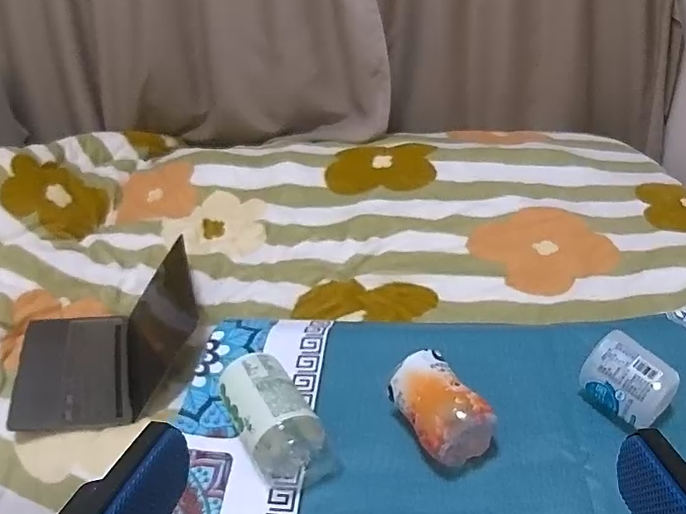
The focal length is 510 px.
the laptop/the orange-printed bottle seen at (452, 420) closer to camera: the orange-printed bottle
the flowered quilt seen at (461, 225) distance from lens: 102.2 cm
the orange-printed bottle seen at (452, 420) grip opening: 5.4 cm
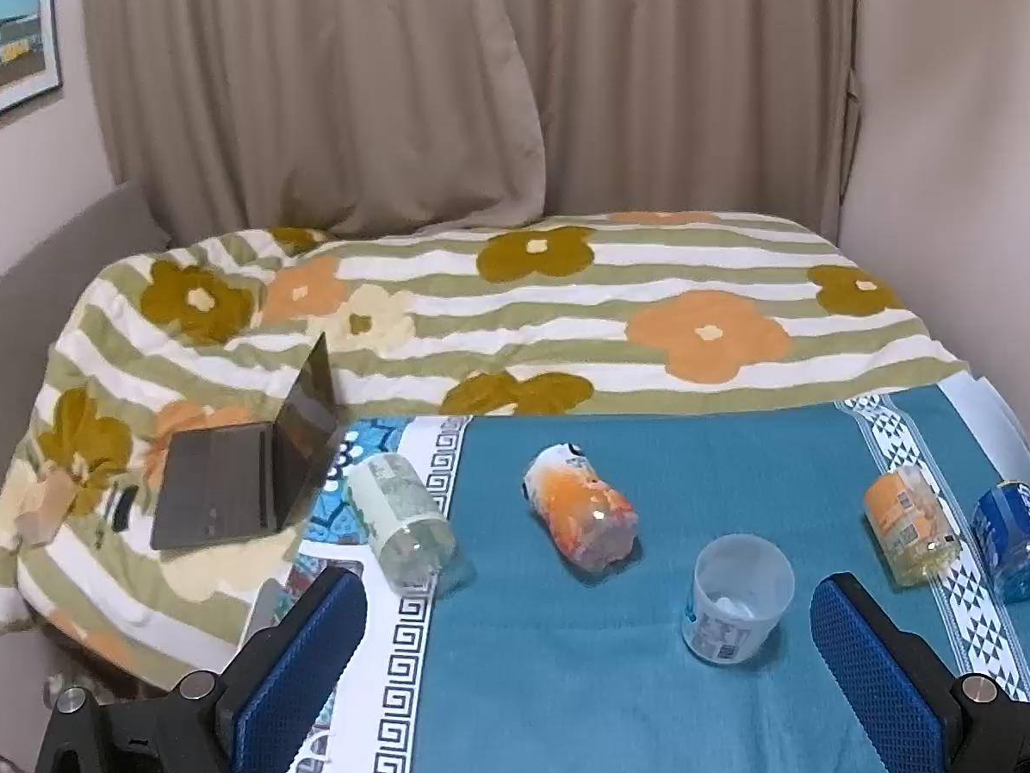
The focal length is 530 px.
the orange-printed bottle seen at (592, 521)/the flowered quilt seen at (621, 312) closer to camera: the orange-printed bottle
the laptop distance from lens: 69.6 cm
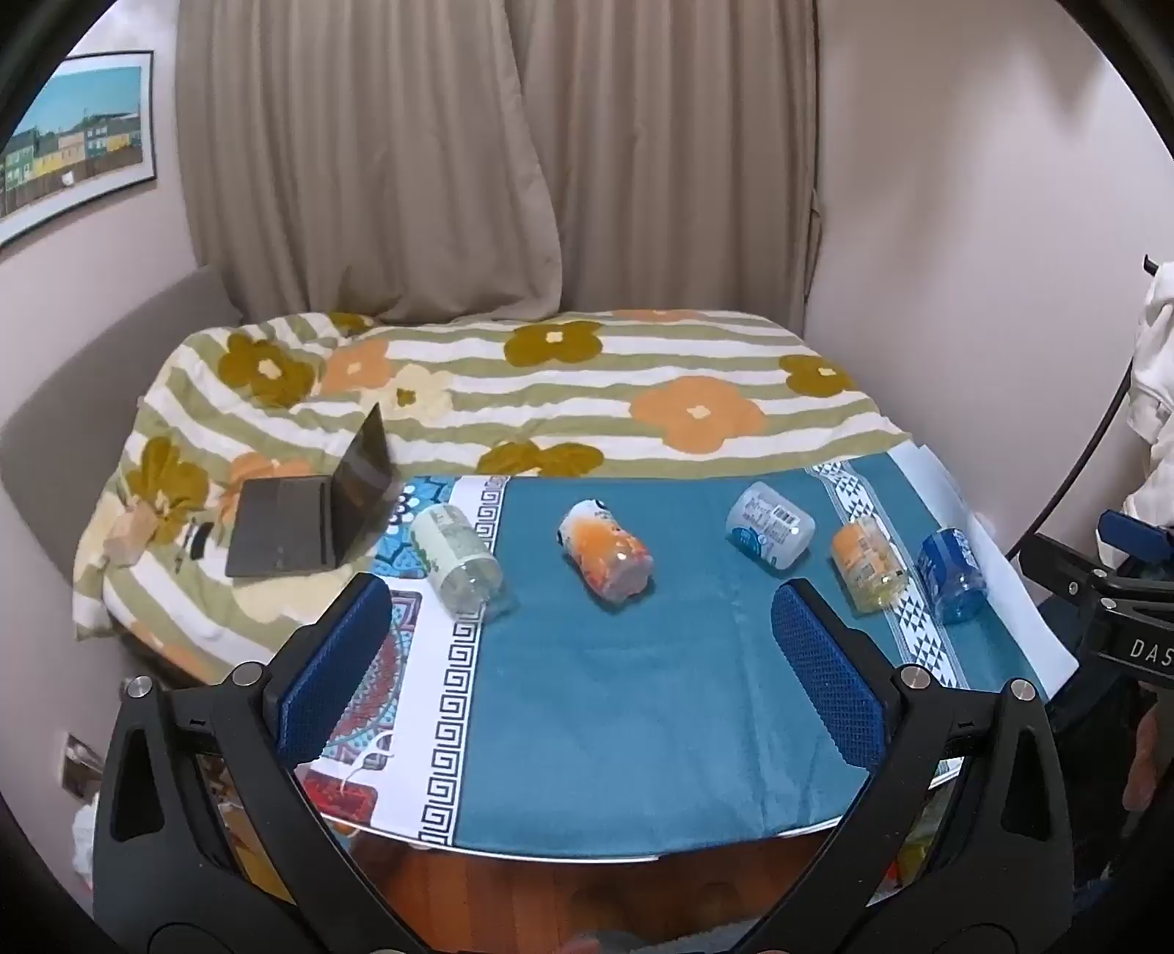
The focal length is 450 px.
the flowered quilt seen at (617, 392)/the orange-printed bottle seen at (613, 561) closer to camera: the orange-printed bottle
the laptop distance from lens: 71.1 cm
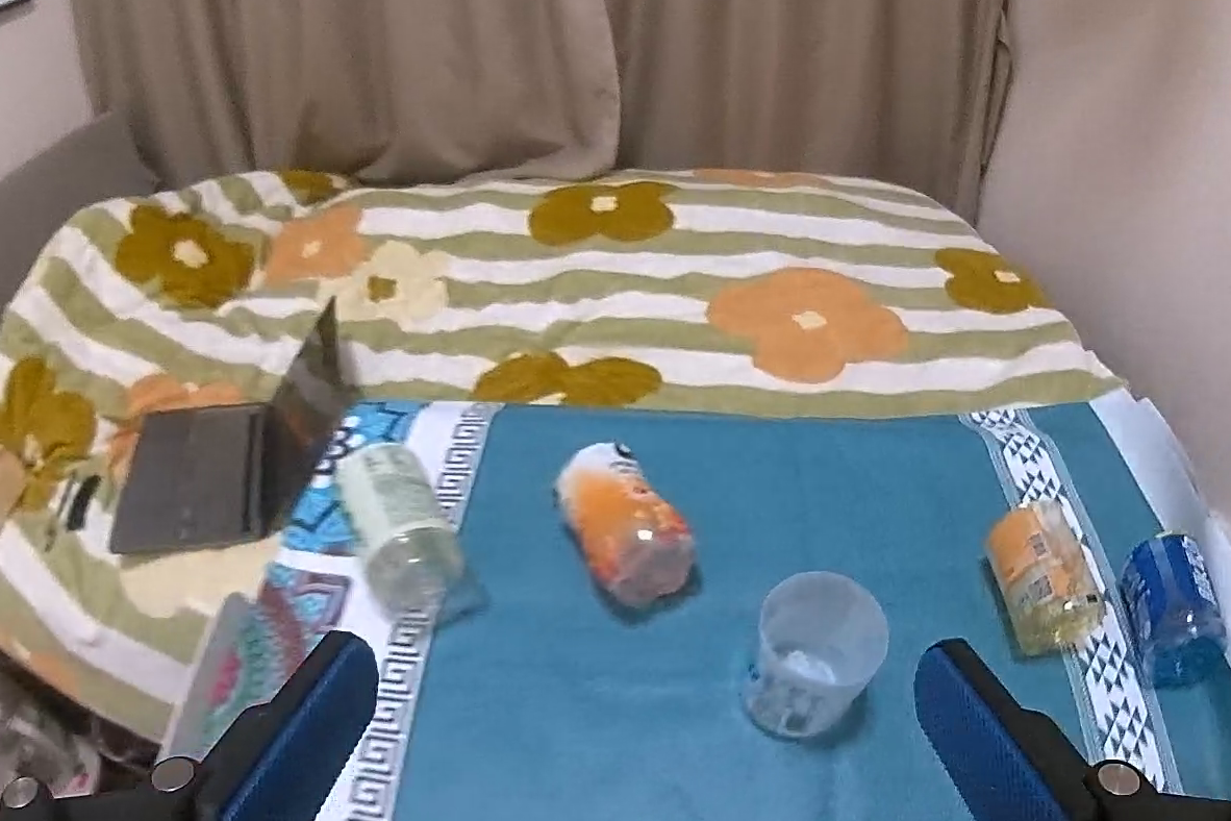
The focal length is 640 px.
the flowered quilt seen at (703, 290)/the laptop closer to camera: the laptop
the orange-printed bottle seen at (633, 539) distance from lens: 34.3 cm
